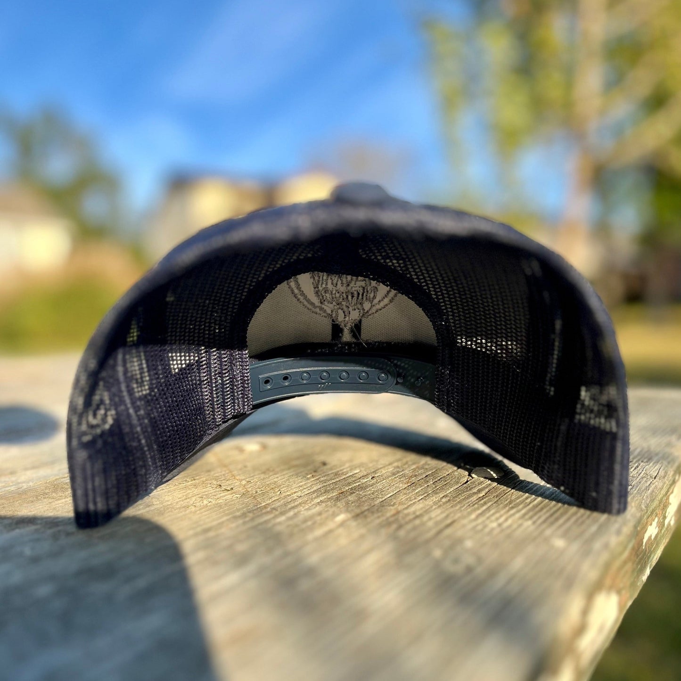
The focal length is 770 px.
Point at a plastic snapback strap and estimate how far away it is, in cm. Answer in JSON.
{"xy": [340, 376], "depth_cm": 29.4}
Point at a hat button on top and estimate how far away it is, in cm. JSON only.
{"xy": [360, 193], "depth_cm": 21.4}
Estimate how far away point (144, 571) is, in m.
0.220
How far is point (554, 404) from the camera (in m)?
0.257
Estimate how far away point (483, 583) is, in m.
0.213
